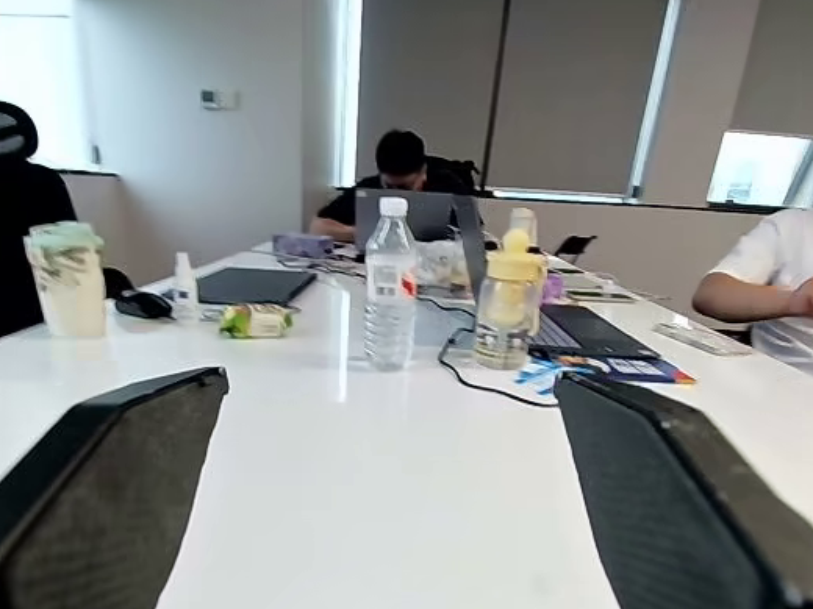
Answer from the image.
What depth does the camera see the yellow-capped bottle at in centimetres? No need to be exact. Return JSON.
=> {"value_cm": 66}
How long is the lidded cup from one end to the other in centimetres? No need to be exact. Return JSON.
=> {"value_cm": 16}
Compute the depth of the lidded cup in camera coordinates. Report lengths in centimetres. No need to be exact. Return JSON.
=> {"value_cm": 65}
